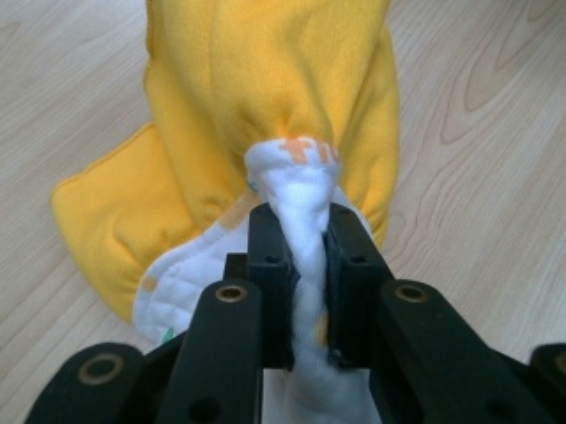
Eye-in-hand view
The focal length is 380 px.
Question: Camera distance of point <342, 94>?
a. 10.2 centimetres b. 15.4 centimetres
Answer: a.

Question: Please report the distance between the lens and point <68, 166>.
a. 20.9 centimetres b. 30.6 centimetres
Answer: a.

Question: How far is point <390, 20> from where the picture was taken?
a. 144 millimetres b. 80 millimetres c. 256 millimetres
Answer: c.

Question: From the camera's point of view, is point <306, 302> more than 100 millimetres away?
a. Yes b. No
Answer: b.

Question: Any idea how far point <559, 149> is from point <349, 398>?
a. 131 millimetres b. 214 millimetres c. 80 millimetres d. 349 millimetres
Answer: b.

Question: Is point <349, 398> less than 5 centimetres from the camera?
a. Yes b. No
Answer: b.

